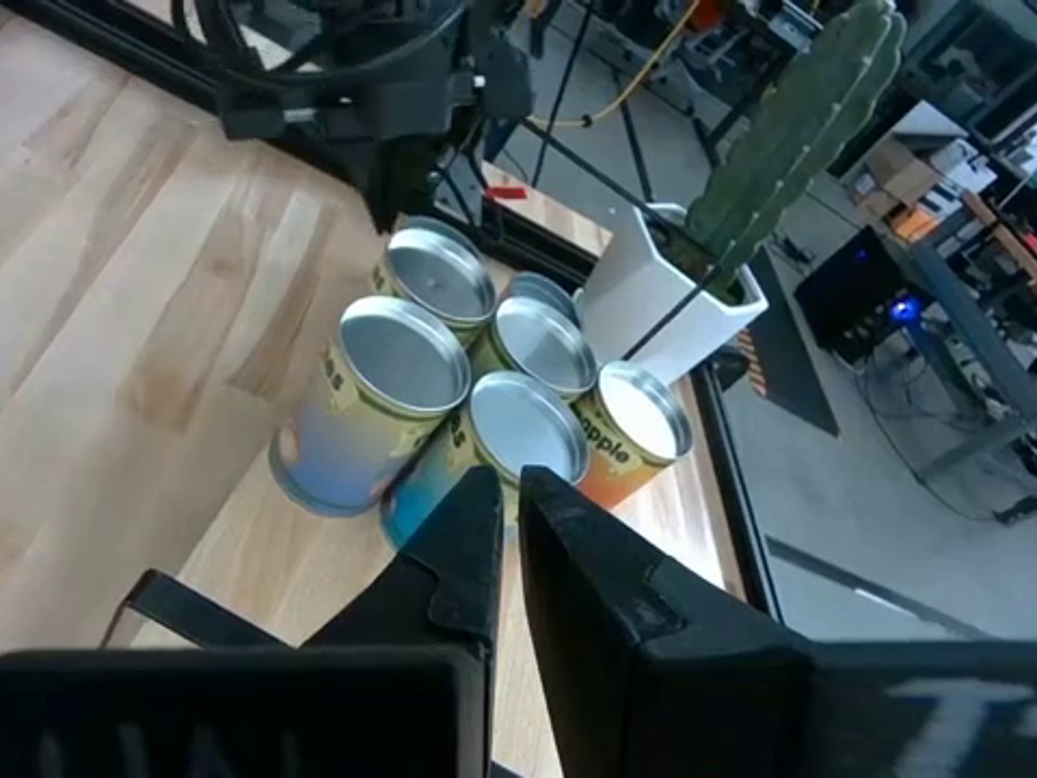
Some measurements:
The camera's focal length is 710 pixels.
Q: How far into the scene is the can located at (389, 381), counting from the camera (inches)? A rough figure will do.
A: It's roughly 12 inches from the lens.
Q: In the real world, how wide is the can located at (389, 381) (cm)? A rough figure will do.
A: 6 centimeters or so.
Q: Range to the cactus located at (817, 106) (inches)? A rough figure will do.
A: The camera is 19 inches from the cactus located at (817, 106).
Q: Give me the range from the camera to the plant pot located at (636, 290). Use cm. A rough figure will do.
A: The camera is 57 centimeters from the plant pot located at (636, 290).
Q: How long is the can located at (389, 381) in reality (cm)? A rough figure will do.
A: I'd put the can located at (389, 381) at 11 centimeters.
